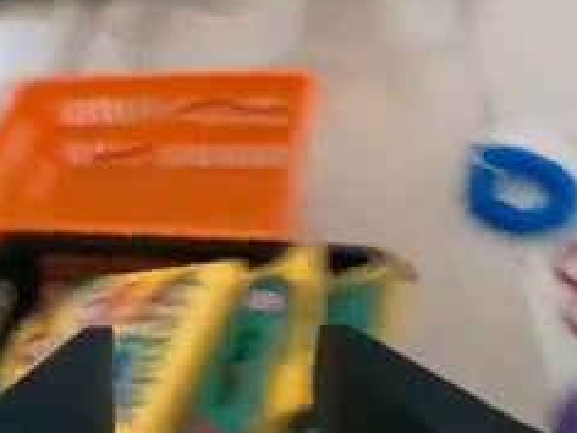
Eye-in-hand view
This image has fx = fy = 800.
**Question:** From this vantage point, how far off is pixel (519, 47) in millimeters?
**Answer:** around 477 millimetres

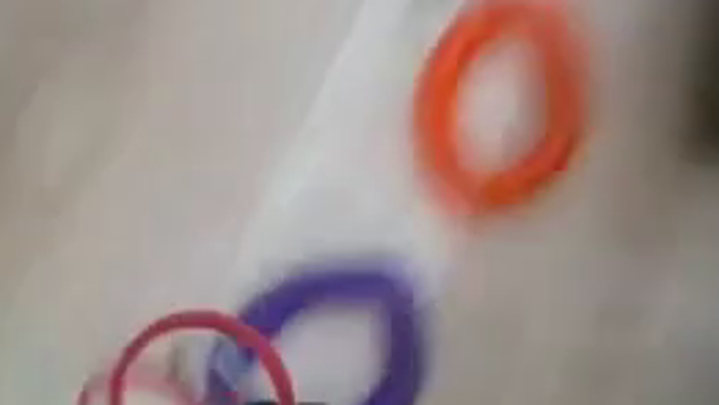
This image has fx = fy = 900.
**Question:** From this vantage point, how far off is pixel (92, 166) in millimeters?
**Answer:** around 203 millimetres

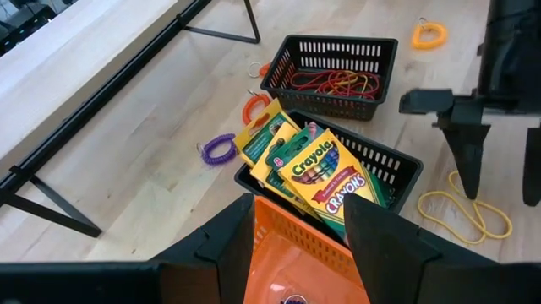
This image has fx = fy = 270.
**Question:** From this vantage point, how far off is pixel (279, 219) in millimeters?
**Answer:** around 265 millimetres

